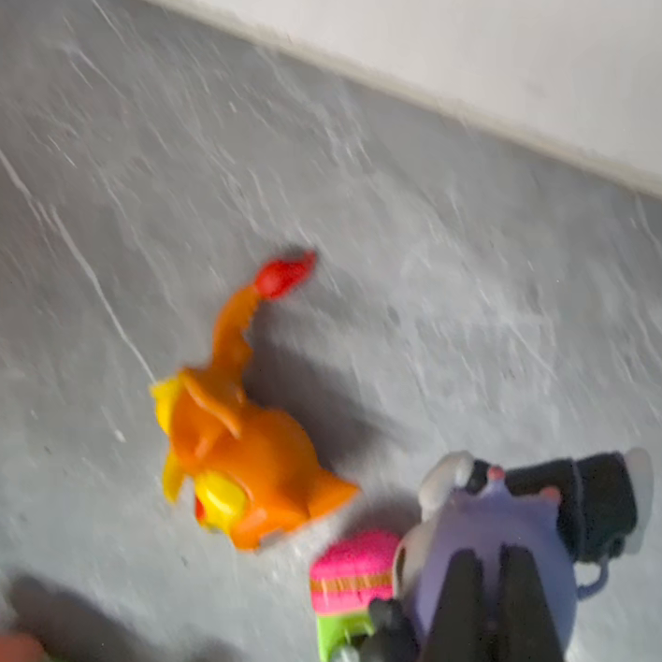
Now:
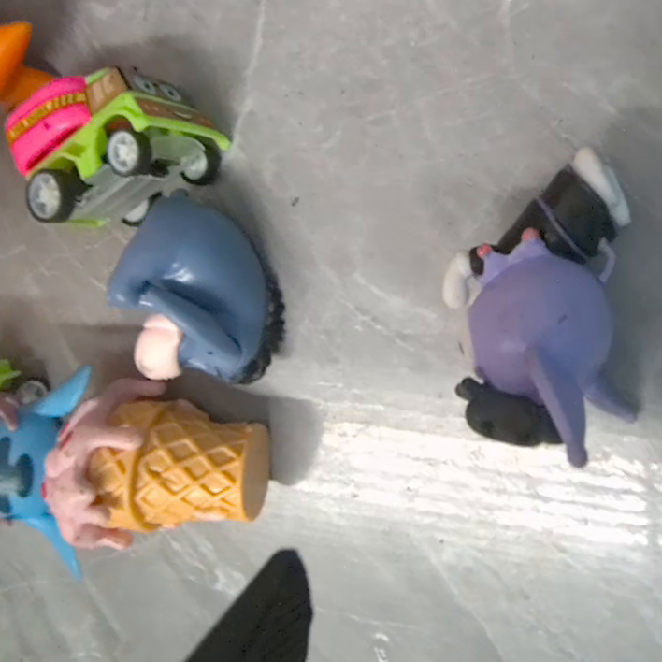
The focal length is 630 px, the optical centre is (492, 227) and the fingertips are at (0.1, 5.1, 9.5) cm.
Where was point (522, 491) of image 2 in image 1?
out of view
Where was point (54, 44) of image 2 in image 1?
[349, 463]
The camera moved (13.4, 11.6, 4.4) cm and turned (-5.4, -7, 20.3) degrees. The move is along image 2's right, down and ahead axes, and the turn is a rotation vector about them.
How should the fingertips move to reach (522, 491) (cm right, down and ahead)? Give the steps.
Same point in image 1: out of view, so can't triangulate
Depth by eye ~ 16.6 cm
Right of the camera ~ 0.8 cm
Down from the camera ~ 6.5 cm
From the fingertips = (right, down, depth) - fingertips = (0.8, 6.5, 16.6) - (0.1, 5.1, 9.5) = (0.7, 1.4, 7.1) cm
Between the fingers? no
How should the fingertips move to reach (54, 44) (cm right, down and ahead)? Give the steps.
Same point in image 1: (349, 463)
Lens distortion: small
With the camera's turn undone = (349, 463) rotated by (5.4, 7, -20.3) degrees = (506, 416)
Parallax in x = 506 - 54 = 452 px
Pixels from centre = 506 - 492 = 14 px
Depth = (focal length * move right - pixels from centre * move ahead) / parallax = (630 * 13.4 - 14 * 4.4) / 452 = (8442 - 61.6) / 452 = 8380.4 / 452 = 18.5 cm
Right of the camera ~ -12.9 cm
Down from the camera ~ -5.0 cm
From the fingertips = (right, down, depth) - fingertips = (-12.9, -5.0, 18.5) - (0.1, 5.1, 9.5) = (-13.0, -10.1, 9.0) cm
Between the fingers? no
